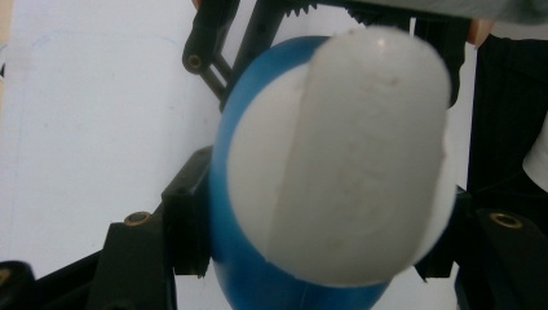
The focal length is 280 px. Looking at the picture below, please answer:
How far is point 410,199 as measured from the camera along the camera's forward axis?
0.057 meters

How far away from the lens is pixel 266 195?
0.060m

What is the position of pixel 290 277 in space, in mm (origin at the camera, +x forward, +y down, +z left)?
(71, 31, -4)

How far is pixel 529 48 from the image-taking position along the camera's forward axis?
0.380 metres

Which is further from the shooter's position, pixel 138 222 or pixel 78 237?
pixel 78 237

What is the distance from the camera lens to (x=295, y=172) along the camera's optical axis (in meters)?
0.056

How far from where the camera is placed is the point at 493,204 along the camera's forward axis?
0.397 metres

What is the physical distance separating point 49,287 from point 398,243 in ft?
0.254

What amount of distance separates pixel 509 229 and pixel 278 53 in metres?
0.072

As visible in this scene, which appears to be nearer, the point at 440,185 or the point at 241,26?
the point at 440,185

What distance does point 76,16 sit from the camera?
1.010 ft

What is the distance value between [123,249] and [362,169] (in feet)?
0.177

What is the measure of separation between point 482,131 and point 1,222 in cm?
60.7

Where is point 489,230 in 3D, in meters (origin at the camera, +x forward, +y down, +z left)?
(0.066, 0.018, -0.051)

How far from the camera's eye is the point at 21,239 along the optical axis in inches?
12.02

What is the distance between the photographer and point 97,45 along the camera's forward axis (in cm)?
30.6

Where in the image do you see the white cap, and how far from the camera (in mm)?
[349, 160], 54 mm
